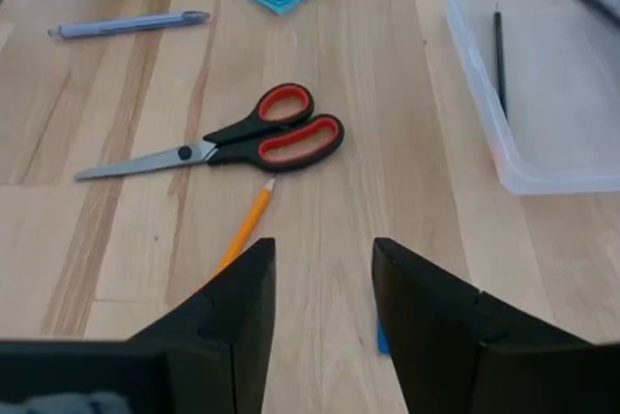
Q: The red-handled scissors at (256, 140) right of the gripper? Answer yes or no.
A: No.
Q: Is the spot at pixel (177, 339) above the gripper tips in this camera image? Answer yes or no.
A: No.
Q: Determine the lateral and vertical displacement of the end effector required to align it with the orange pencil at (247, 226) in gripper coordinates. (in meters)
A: The in-plane displacement from the gripper axis to the orange pencil at (247, 226) amounts to 0.034 meters left and 0.070 meters down.
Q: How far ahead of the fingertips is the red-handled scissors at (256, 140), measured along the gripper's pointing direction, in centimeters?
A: Approx. 20.5 centimeters.
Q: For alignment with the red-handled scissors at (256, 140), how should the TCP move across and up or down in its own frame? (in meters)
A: It's 0.030 meters left and 0.025 meters down in the gripper's frame.
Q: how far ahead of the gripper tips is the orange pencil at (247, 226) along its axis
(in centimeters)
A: Around 15.6 centimeters forward.
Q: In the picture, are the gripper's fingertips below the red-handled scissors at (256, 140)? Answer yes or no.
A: Yes.
